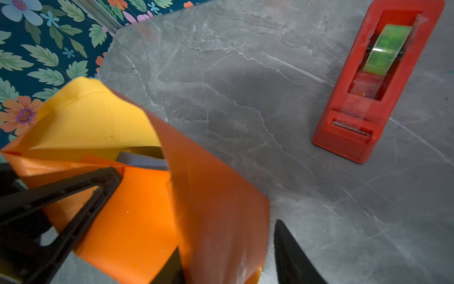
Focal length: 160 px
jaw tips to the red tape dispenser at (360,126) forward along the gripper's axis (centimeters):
7
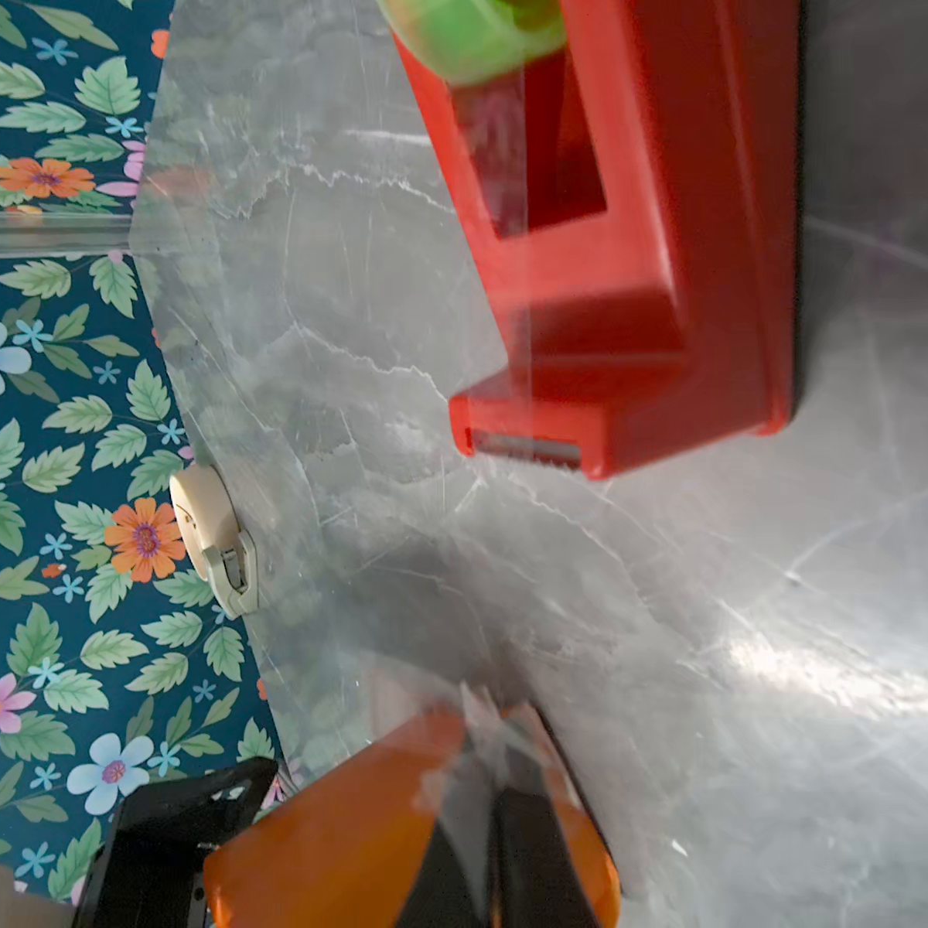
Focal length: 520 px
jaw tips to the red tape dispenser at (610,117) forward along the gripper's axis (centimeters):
4
